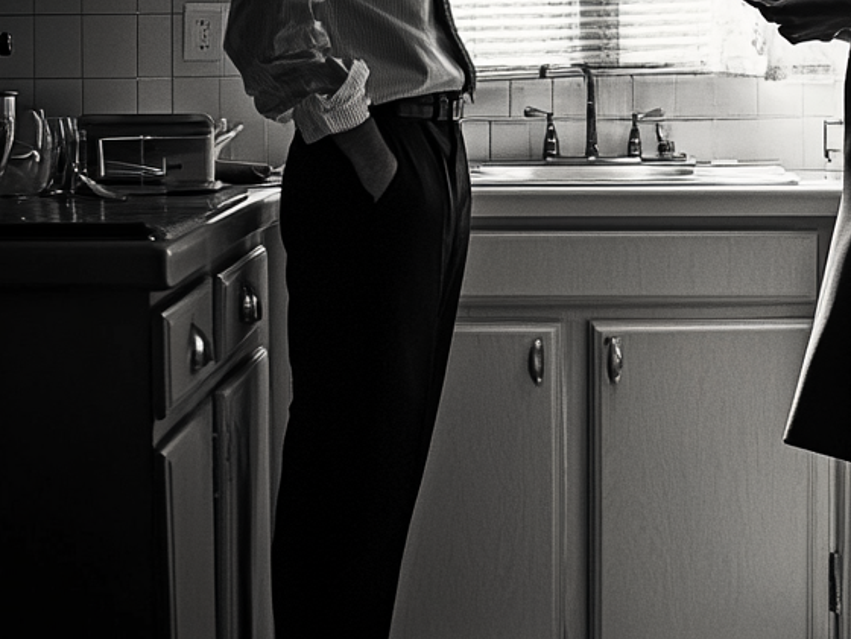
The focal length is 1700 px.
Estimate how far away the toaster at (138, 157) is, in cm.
278.3
